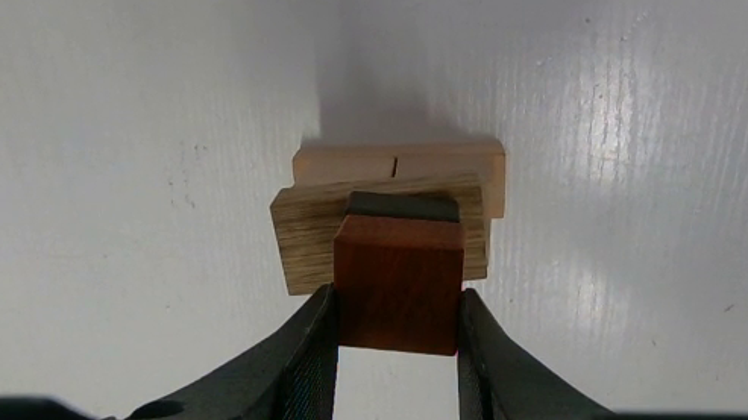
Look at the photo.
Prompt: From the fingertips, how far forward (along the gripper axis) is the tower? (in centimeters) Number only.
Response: 2

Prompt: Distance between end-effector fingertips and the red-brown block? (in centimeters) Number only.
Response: 1

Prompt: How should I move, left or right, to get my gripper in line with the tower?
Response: left

